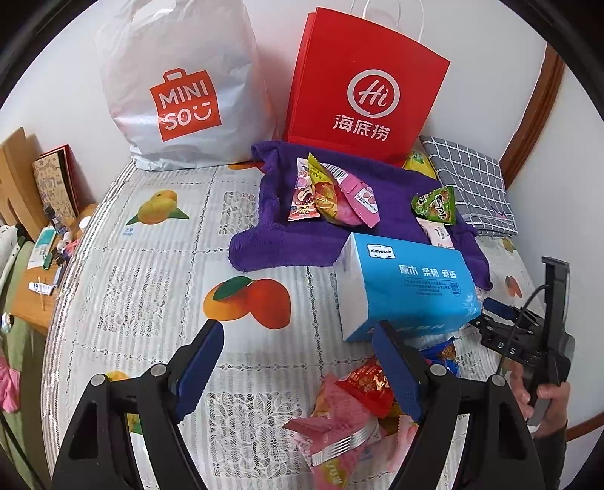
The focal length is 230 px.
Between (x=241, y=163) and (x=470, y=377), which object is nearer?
(x=470, y=377)

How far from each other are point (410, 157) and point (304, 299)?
0.372 meters

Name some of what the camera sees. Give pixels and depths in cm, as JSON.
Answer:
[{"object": "red paper bag", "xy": [362, 86], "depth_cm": 25.8}]

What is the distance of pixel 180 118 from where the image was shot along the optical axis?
9.39 inches

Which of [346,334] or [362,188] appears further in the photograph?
[362,188]

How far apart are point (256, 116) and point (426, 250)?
0.926ft

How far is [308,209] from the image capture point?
27.8 centimetres

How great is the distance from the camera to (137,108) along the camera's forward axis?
0.693 ft

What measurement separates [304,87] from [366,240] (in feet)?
0.793

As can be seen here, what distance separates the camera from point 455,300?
0.186 metres

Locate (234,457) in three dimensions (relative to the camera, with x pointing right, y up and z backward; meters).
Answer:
(-0.049, -0.151, -0.127)

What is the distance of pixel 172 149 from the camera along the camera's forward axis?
27.3 cm

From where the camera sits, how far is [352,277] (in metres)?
0.203

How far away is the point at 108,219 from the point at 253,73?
271 millimetres

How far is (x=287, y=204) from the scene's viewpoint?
11.57 inches

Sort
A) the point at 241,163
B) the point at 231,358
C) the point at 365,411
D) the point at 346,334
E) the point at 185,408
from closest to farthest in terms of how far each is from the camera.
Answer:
the point at 185,408
the point at 365,411
the point at 231,358
the point at 346,334
the point at 241,163

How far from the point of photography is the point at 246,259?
8.77 inches

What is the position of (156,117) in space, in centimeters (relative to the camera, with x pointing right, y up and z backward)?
(-19.3, 19.8, -22.8)
